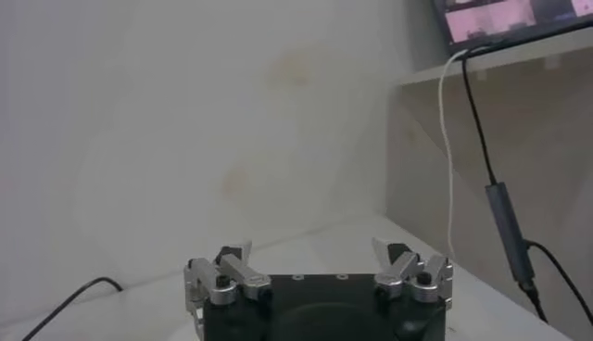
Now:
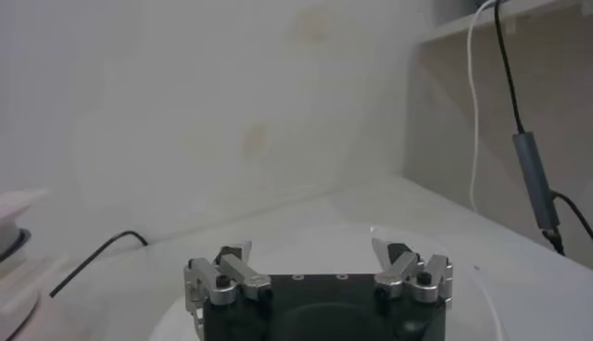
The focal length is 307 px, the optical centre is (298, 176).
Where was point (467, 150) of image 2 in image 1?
[447, 188]
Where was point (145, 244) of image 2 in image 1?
[120, 289]
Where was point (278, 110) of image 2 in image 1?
[258, 152]
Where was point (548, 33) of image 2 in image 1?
[519, 77]
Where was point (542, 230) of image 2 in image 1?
[518, 282]
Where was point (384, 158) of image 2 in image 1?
[366, 198]
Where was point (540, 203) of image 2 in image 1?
[514, 252]
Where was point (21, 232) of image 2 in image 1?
out of view
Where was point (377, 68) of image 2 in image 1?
[356, 109]
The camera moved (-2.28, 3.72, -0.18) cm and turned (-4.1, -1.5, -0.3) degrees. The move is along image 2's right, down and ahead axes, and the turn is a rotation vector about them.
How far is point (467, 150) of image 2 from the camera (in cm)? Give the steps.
In image 1: (447, 188)
Lens distortion: small
Corrected for the turn = (447, 188) rotated by (4.1, 1.5, 0.3) degrees = (457, 167)
Disparity in y = 167 - 150 = 17 px
Pixels from centre = 167 - 176 = -9 px
Depth = (focal length · move down - pixels from centre · move ahead) / disparity = (307 · 3.72 - (-9) · (-0.18)) / 17 = (1142.04 - 1.62) / 17 = 1140.42 / 17 = 67.1 cm
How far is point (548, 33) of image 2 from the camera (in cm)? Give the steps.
In image 1: (519, 77)
Lens distortion: small
Corrected for the turn = (519, 77) rotated by (4.1, 1.5, 0.3) degrees = (538, 51)
Disparity in y = 51 - 33 = 18 px
Pixels from centre = 51 - 176 = -125 px
Depth = (focal length · move down - pixels from centre · move ahead) / disparity = (307 · 3.72 - (-125) · (-0.18)) / 18 = (1142.04 - 22.5) / 18 = 1119.54 / 18 = 62.2 cm
